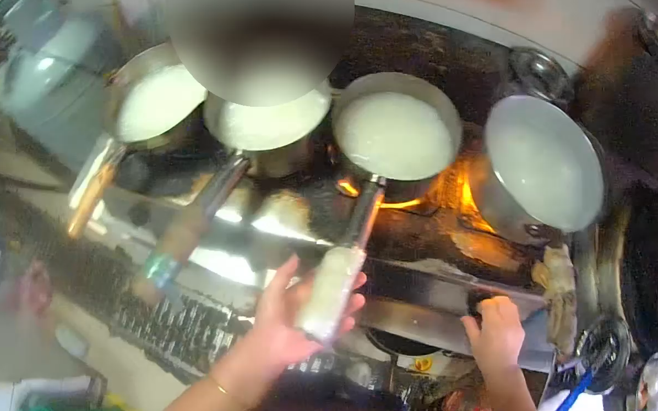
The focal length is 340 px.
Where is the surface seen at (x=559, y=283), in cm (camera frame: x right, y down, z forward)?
(26.2, 8.4, 31.3)

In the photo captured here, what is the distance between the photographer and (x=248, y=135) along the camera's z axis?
1.566ft

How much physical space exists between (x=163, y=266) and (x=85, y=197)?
206 millimetres

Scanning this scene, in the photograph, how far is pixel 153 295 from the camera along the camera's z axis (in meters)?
0.347

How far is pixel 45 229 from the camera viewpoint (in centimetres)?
139.9

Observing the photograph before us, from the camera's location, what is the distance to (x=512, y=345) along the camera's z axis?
42.3cm

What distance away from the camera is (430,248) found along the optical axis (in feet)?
1.709

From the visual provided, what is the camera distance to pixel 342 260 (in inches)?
15.17

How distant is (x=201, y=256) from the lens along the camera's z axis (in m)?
0.716

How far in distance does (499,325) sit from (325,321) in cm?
28.0

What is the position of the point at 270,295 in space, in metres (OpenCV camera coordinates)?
(-0.066, 0.101, 0.372)

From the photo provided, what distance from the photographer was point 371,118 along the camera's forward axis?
19.87 inches

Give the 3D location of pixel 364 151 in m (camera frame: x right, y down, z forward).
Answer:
(0.054, -0.082, 0.507)

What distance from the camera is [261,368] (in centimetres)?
35.4
